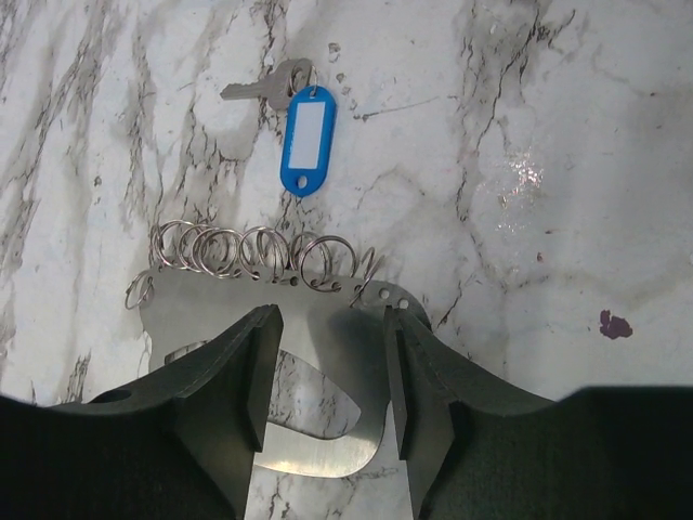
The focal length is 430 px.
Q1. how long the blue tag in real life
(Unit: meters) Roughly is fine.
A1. 0.05

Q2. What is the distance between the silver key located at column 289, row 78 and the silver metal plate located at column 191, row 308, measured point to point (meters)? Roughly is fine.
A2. 0.12

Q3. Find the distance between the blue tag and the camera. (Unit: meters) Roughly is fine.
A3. 0.19

